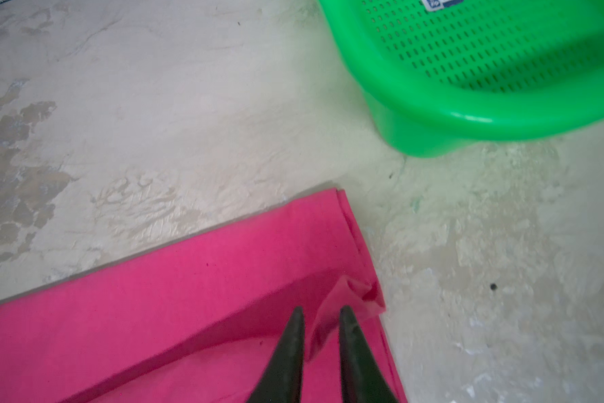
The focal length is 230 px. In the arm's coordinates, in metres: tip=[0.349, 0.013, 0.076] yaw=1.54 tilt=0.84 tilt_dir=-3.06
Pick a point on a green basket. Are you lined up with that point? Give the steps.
Green basket: pixel (503, 67)
Spot straight below the gripper: (330, 313)
Gap right in the image: about 0.143 m
Gap up in the image: about 0.169 m
Image right, in the arm's axes = (cos(yaw), sin(yaw)) = (cos(1.54), sin(1.54)) = (0.031, 1.000)
Image up, in the arm's axes = (-sin(yaw), cos(yaw)) = (-1.000, 0.031)
Move = gap right * image right + gap up * image up = 0.143 * (0.031, 1.000) + 0.169 * (-1.000, 0.031) = (-0.165, 0.148) m
New position = tip + move = (0.349, 0.013) + (-0.165, 0.148) = (0.184, 0.161) m
Length of the move = sqrt((-0.165)^2 + 0.148^2) = 0.222 m
Lined up (within 0.02 m)? 0.222 >= 0.02, so no
